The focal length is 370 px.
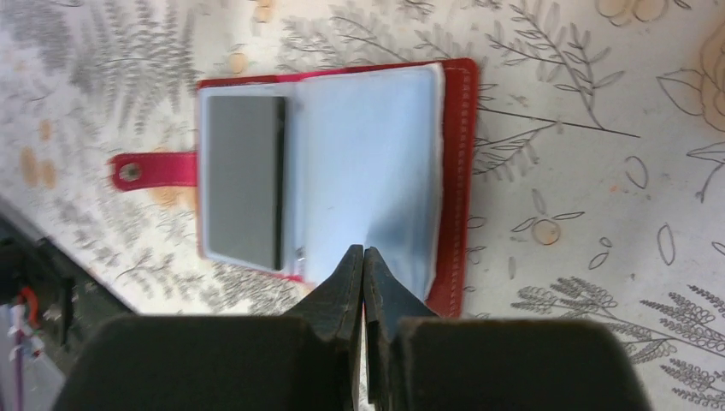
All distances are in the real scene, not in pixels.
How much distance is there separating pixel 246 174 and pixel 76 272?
254 mm

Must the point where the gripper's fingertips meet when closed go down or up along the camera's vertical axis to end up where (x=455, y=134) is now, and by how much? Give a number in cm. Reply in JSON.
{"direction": "up", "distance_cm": 4.6}

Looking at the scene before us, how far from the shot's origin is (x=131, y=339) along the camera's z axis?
32 millimetres

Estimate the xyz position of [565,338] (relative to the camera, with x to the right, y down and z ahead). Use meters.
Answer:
(0.017, 0.011, 0.032)

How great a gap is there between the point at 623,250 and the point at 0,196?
55.4 cm

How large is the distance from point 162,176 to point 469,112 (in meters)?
0.177

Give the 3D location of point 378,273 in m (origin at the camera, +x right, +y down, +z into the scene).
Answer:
(0.004, 0.019, 0.108)

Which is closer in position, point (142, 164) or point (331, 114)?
point (331, 114)

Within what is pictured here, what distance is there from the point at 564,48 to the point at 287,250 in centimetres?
14.3

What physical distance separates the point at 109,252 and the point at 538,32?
32.6 cm

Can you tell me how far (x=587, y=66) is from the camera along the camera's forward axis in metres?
0.121

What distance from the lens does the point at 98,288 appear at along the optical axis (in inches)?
12.14

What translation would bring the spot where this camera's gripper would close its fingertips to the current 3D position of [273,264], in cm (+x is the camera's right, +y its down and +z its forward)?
(-4.6, 0.9, 3.8)

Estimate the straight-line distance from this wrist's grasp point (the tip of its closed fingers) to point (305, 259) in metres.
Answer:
0.041

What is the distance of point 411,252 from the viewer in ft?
0.490

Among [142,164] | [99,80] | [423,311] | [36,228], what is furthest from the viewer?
[36,228]

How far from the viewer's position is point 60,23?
0.946ft

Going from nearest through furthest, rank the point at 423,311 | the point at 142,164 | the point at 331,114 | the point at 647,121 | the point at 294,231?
the point at 423,311, the point at 647,121, the point at 331,114, the point at 294,231, the point at 142,164

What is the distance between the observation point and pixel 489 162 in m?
0.140

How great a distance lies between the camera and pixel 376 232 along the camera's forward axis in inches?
6.13

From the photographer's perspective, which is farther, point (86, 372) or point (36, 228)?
point (36, 228)

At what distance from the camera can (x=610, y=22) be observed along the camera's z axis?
11.7 centimetres

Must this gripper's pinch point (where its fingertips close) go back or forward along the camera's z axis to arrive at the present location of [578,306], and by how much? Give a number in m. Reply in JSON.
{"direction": "back", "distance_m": 0.018}

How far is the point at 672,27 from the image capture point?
0.110 metres

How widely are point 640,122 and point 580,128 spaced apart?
0.054 ft

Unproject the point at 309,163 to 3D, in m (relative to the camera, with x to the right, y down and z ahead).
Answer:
(-0.026, -0.021, 0.168)
